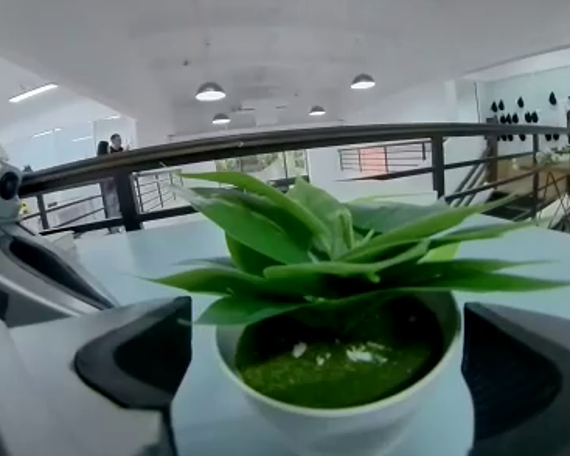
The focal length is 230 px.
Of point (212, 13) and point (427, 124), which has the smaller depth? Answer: Point (427, 124)
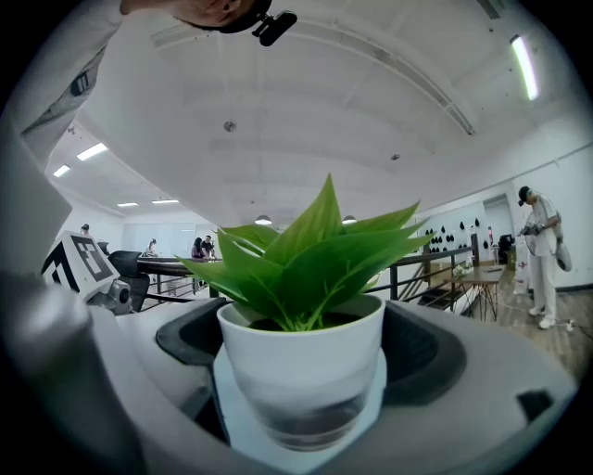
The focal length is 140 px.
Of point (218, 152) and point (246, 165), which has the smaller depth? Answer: Point (218, 152)
